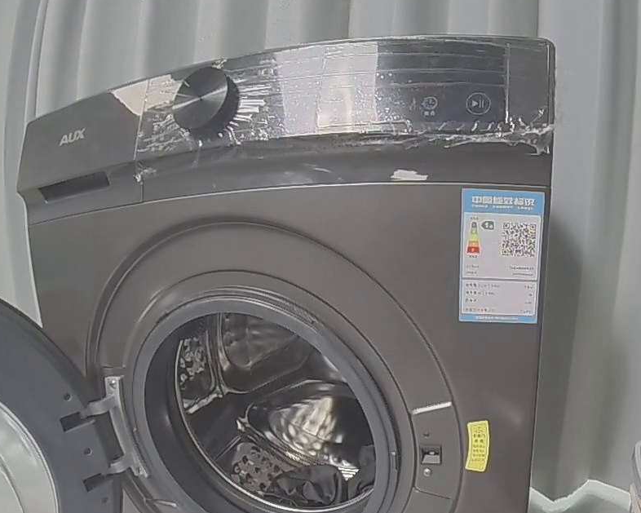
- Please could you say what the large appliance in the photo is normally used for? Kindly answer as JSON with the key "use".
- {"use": "washing clothes"}
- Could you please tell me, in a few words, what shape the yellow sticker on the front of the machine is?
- Roughly rectangular
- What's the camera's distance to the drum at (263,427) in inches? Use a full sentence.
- Seen from the camera, the drum at (263,427) lies at a depth of 31.3 inches.
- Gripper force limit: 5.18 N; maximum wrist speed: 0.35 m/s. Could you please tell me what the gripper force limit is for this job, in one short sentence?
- The gripper force limit is 5.18 N.
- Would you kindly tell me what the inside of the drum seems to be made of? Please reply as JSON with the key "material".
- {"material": "shiny metal"}
